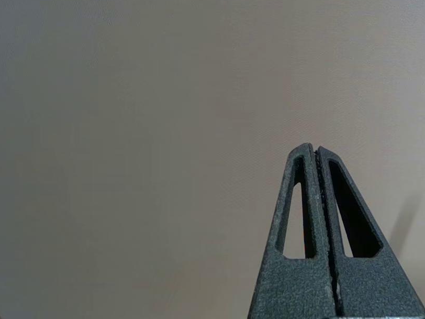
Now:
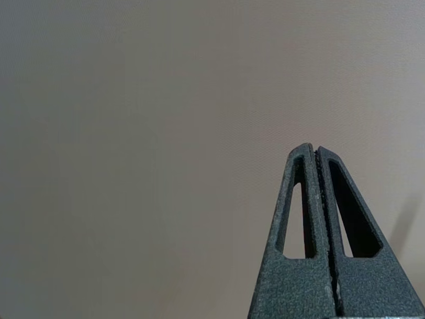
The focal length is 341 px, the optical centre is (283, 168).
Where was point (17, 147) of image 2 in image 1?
[17, 148]
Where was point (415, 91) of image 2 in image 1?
[414, 92]
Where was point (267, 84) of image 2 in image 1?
[266, 84]
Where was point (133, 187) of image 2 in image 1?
[133, 187]
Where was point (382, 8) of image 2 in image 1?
[381, 9]
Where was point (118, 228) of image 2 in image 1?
[118, 228]
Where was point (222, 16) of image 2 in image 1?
[222, 16]
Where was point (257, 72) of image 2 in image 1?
[257, 72]
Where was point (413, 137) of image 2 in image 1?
[412, 137]
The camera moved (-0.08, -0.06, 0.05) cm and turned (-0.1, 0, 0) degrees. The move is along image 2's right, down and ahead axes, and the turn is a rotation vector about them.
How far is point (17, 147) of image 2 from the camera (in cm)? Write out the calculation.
Match in image 1: (17, 148)
Lens distortion: small
Corrected for the turn = (17, 148) rotated by (0.1, 0, 0) degrees = (17, 147)
Parallax in x = 17 - 17 = 0 px, too small to triangulate
Estimated depth ≈ 44.5 cm
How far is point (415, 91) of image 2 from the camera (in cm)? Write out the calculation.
Match in image 1: (414, 92)
Lens distortion: small
Corrected for the turn = (414, 92) rotated by (0.1, 0, 0) degrees = (414, 91)
Parallax in x = 414 - 415 = -1 px, too small to triangulate
Estimated depth ≈ 42.3 cm
